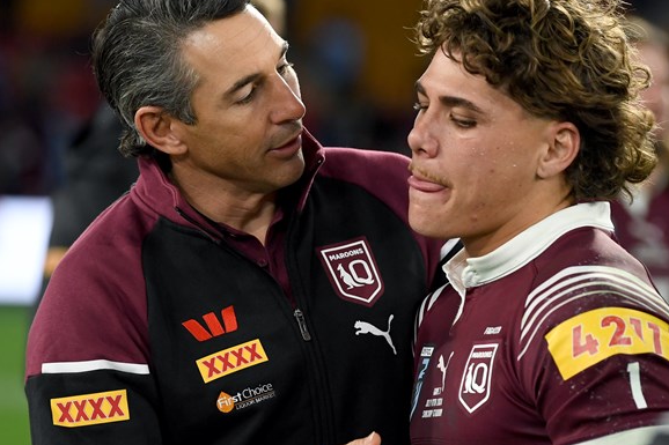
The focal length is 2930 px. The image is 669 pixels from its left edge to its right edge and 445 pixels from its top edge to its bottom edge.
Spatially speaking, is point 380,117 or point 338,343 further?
point 380,117

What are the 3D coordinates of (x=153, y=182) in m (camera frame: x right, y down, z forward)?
(-0.37, -0.08, 5.96)

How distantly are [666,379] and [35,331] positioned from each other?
146 cm

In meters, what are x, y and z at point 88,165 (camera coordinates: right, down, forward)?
(-0.69, -0.16, 8.26)

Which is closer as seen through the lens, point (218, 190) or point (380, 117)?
point (218, 190)

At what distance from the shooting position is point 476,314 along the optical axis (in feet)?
17.5

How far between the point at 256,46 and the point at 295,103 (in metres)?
0.15

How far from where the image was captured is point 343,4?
42125 millimetres

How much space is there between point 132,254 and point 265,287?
0.27 metres

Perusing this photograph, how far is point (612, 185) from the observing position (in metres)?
5.47

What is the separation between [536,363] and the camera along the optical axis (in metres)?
4.80

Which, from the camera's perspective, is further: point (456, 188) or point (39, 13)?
point (39, 13)

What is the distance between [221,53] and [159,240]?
17.3 inches

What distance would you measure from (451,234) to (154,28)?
35.4 inches

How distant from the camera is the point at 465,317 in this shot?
540 cm

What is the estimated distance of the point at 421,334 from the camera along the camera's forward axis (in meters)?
5.76

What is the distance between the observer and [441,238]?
5.60 m

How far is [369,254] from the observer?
19.8 feet

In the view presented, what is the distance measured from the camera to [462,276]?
557 centimetres

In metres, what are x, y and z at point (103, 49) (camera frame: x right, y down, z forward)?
(-0.48, -0.36, 6.10)

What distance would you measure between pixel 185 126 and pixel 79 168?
229cm
